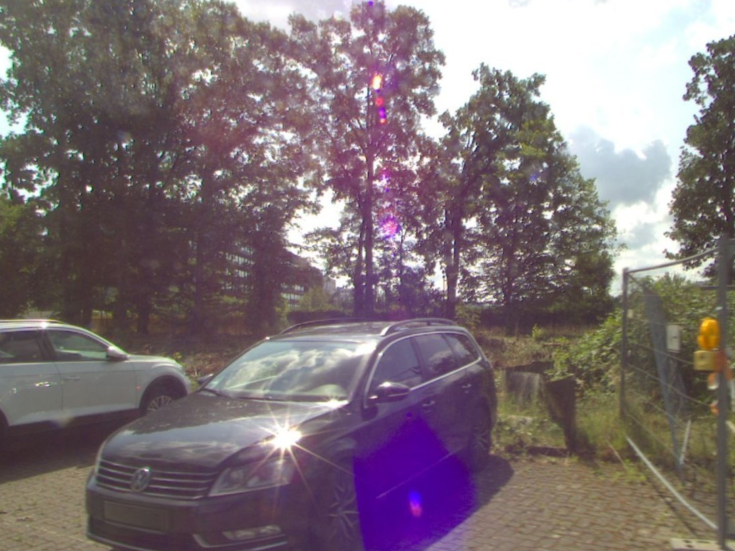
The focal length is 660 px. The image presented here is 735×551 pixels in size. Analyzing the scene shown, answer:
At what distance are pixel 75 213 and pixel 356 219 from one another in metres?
21.2

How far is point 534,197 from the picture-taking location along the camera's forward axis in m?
46.6

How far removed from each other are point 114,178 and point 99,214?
9.69ft

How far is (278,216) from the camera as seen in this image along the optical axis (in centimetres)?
5330

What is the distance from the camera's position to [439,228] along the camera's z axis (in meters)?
56.2

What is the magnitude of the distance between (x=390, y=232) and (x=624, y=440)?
48.5 m

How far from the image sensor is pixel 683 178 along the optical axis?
49498 millimetres

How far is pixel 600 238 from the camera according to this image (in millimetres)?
47643

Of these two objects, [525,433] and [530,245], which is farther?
[530,245]

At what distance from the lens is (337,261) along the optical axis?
175 feet

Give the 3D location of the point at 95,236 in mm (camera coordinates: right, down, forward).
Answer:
(-22791, -3133, 57210)

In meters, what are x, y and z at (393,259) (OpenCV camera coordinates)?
(2.13, -1.16, 51.27)

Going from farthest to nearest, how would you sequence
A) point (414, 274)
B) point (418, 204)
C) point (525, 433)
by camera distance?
point (418, 204) → point (414, 274) → point (525, 433)

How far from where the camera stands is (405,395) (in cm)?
491

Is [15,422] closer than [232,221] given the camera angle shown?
Yes

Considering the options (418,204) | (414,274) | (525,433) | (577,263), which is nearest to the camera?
(525,433)

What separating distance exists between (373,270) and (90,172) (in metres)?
21.9

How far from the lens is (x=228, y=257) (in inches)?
2178

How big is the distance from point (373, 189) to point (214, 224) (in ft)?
54.2

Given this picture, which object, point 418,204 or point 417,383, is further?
point 418,204

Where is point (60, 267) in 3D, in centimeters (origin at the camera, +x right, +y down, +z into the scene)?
(-2715, -64, 6032)

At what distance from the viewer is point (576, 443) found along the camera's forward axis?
23.8 feet

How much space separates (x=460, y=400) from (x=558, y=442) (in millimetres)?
2075
